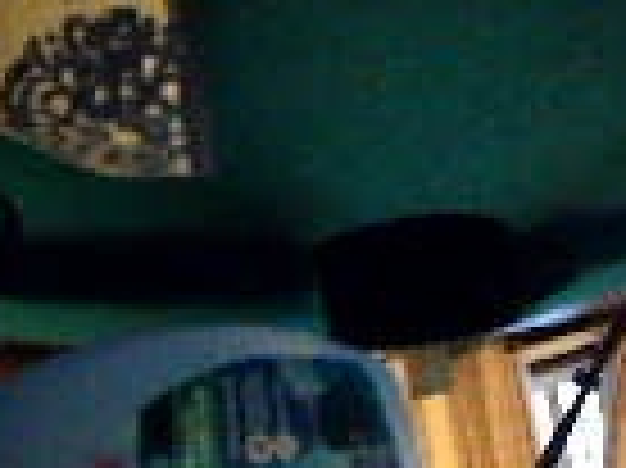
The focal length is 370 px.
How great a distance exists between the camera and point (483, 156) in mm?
122

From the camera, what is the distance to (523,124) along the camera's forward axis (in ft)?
0.357

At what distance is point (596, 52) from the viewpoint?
0.267ft

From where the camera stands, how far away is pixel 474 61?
0.284ft

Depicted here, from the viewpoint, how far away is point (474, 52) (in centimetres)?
8.4

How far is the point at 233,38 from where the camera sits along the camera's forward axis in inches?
3.00

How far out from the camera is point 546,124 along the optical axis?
10.9 cm

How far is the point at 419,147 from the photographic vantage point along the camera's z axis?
0.116m
